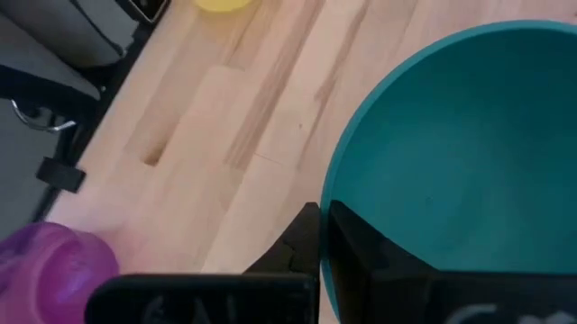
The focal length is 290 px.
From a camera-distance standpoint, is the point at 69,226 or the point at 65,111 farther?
the point at 65,111

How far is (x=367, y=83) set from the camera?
0.291m

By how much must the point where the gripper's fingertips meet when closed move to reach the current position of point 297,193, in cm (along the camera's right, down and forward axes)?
(-0.4, 1.0, 16.4)

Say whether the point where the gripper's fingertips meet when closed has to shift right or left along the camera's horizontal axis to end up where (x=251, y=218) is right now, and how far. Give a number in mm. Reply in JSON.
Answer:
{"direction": "left", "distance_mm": 47}

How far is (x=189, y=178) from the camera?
0.295 m

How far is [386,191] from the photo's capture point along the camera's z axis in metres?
0.141

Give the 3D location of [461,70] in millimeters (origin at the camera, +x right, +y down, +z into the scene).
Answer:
(72, -39, 122)

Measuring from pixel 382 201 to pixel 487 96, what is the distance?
67mm

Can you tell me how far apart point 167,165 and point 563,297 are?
31.3cm

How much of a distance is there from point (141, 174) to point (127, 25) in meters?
0.180

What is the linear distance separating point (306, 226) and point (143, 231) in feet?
0.851

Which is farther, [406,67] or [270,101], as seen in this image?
[270,101]

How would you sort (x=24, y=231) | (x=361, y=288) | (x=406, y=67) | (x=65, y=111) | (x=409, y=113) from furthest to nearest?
(x=65, y=111) → (x=24, y=231) → (x=409, y=113) → (x=406, y=67) → (x=361, y=288)

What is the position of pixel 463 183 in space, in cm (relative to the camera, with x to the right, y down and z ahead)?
(8.7, 1.0, 14.6)

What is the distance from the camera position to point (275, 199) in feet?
0.902

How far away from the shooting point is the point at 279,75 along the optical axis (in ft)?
1.014

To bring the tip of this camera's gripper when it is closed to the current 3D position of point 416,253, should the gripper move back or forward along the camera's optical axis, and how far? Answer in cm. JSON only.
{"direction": "forward", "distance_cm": 3.5}

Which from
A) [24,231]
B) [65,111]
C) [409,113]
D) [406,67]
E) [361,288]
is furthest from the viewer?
[65,111]

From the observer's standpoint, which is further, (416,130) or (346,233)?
(416,130)

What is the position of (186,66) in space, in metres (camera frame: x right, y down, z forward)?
(-0.118, -0.112, 0.332)

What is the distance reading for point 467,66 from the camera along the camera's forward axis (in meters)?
0.120

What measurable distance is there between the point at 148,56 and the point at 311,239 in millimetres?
354

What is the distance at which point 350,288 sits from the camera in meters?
0.070

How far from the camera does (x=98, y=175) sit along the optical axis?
0.314 m

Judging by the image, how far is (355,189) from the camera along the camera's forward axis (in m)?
0.135

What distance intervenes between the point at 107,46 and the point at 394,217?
15.10 inches

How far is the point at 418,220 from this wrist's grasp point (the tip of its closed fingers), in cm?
6.6
